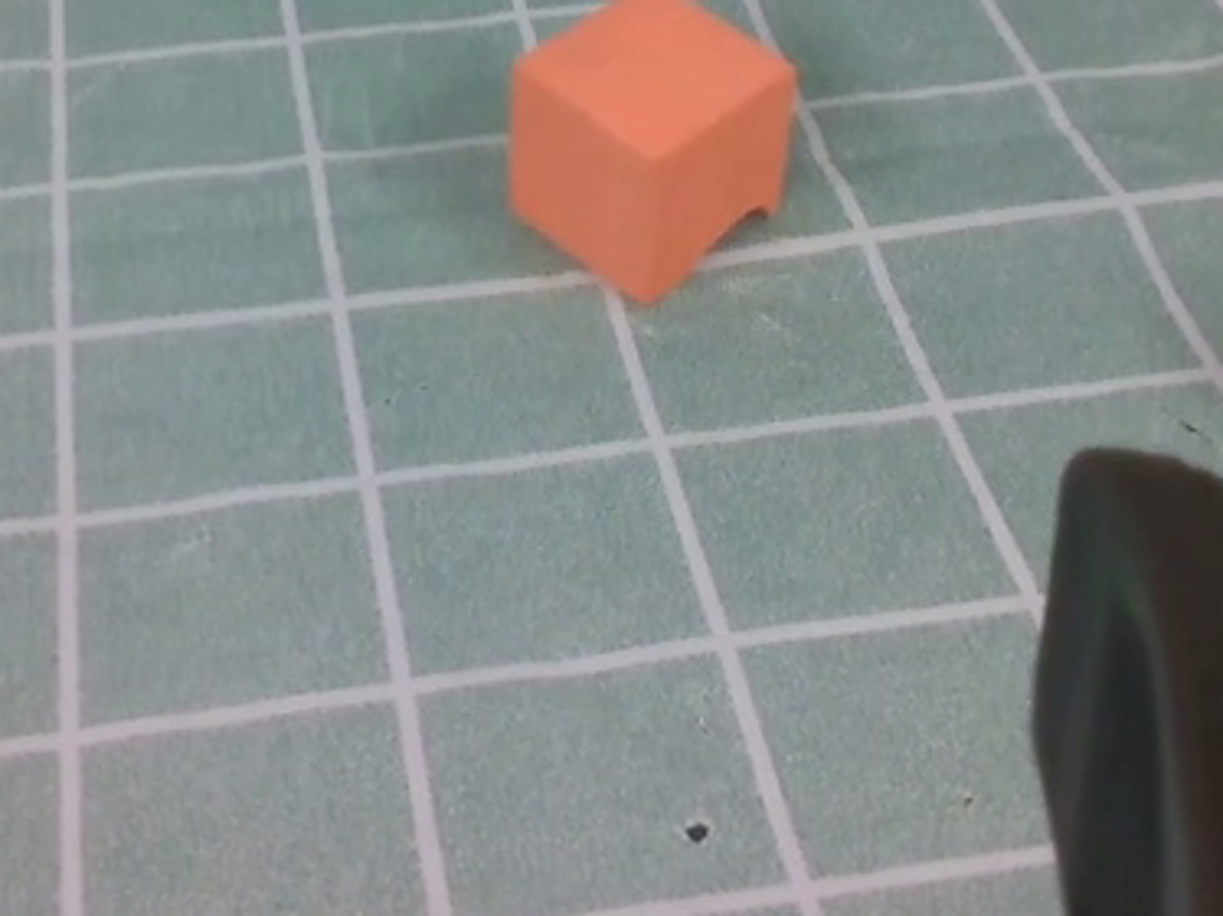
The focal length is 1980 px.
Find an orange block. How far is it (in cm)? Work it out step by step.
Location: (652, 109)
Opposite edges: (564, 250), (726, 25)
Size in the image = sqrt((726 - 564)^2 + (250 - 25)^2) = 277 px
True size: about 5.0 cm
Depth = focal length * true size / size in the image = 1980 * 5.0 / 277 = 35.7 cm
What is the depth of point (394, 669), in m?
0.295
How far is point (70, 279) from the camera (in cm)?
35.9
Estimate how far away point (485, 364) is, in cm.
34.1
